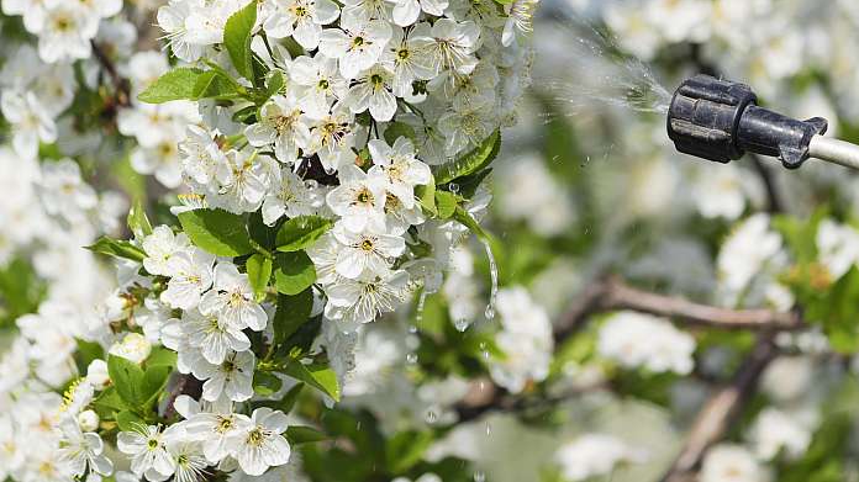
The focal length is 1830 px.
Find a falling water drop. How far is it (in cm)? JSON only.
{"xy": [494, 281], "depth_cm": 76.7}
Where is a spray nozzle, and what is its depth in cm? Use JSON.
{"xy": [734, 123], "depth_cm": 74.4}
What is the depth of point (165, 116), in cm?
92.3
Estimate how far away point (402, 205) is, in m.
0.71
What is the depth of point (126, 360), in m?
0.75
